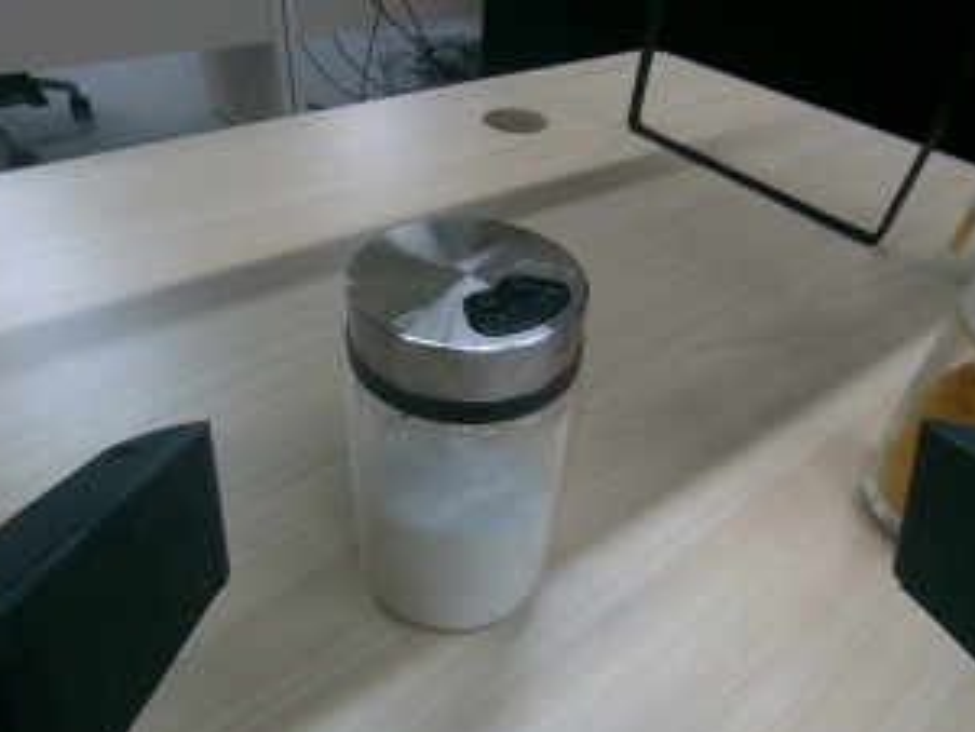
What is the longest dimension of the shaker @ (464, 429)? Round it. I'd put the shaker @ (464, 429) at 14 centimetres.
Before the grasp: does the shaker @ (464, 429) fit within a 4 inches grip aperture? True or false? true
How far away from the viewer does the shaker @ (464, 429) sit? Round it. Close to 19 centimetres.
